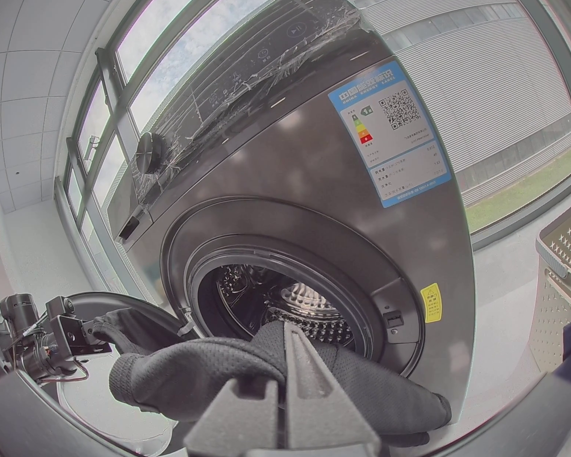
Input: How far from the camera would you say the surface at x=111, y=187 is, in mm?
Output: Depth: 1555 mm.
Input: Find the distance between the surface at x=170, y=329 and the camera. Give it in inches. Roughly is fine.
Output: I'd say 13 in.
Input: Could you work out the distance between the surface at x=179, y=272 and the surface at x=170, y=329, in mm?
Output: About 134 mm.
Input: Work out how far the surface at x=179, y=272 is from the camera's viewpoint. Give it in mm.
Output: About 317 mm from the camera.
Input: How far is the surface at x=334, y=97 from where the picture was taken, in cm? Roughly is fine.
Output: The camera is 14 cm from the surface at x=334, y=97.
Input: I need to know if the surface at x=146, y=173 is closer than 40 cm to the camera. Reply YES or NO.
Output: YES.
